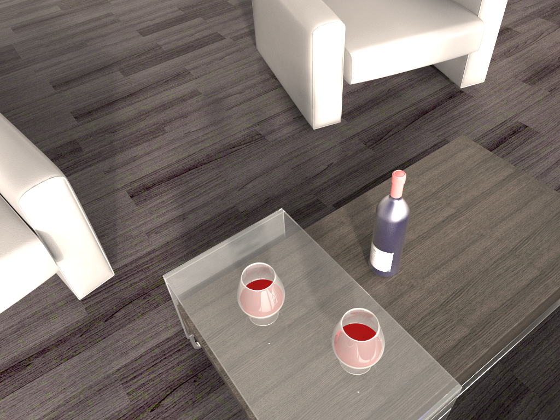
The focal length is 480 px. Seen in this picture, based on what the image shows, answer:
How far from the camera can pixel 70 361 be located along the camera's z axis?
1525 mm

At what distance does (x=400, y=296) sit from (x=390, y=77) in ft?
5.00

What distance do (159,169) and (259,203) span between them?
50 centimetres

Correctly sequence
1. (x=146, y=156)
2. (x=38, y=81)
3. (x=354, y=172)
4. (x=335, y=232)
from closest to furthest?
(x=335, y=232)
(x=354, y=172)
(x=146, y=156)
(x=38, y=81)

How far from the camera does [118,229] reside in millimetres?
1906

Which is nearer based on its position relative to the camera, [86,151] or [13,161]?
[13,161]

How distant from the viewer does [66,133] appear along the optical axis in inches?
93.0

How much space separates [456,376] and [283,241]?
56 centimetres

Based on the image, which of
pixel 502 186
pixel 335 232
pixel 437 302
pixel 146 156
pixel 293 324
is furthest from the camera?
pixel 146 156

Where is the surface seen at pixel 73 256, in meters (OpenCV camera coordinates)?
(-0.65, 0.20, 1.52)

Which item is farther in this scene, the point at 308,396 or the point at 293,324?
the point at 293,324

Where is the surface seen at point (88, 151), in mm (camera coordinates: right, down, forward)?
(-893, -186, 2257)

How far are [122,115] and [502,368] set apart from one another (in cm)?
199

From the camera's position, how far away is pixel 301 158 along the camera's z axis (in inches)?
84.4

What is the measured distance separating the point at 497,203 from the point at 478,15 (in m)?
1.01

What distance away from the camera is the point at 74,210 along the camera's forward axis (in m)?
1.44

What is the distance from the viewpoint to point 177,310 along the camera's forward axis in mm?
1427

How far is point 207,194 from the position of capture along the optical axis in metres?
2.01

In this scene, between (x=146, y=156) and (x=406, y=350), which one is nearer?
(x=406, y=350)

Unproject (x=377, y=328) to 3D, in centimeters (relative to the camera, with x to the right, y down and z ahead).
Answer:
(22, 31, 108)

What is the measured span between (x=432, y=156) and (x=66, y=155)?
1.62 metres

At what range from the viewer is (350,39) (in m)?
2.03

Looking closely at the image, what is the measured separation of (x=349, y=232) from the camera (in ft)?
4.96
